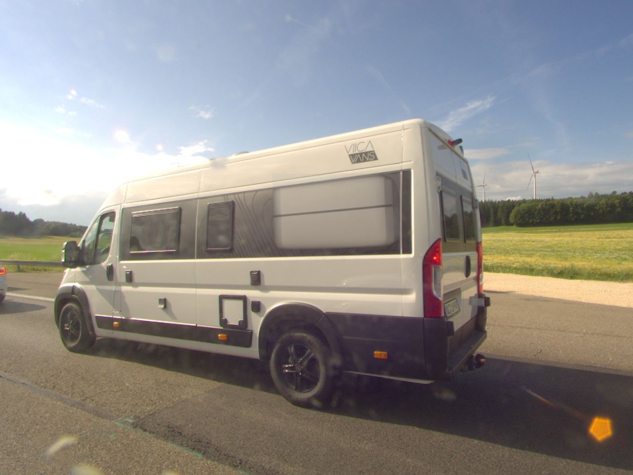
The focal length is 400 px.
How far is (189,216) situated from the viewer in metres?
4.51

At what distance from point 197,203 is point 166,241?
1376mm

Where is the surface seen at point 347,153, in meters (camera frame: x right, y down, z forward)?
(0.27, -0.73, 3.61)

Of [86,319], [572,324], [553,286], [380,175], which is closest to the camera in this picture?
[380,175]

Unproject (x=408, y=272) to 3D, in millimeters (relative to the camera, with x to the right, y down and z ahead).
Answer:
(729, 270, 3184)

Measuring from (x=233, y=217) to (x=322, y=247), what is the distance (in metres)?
1.09

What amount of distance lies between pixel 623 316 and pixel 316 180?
880 cm

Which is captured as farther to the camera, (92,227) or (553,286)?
(553,286)

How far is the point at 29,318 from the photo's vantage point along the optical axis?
27.4ft

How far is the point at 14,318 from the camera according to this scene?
8454mm

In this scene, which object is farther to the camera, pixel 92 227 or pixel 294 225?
pixel 92 227

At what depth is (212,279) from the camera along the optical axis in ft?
14.2

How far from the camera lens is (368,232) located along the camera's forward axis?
342 cm

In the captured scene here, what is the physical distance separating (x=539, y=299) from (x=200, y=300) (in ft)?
35.2

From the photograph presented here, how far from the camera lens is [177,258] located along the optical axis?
4665mm

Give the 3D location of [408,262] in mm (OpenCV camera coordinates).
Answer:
(740, 193, 3218)

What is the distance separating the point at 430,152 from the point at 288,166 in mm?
1385

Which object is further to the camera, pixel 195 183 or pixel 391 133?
pixel 195 183

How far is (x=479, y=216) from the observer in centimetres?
468

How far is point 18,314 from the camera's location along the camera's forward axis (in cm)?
889

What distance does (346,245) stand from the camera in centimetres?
349

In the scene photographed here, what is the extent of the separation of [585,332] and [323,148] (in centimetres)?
626

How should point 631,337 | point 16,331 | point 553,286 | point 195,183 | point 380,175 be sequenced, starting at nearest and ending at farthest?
point 380,175
point 195,183
point 631,337
point 16,331
point 553,286
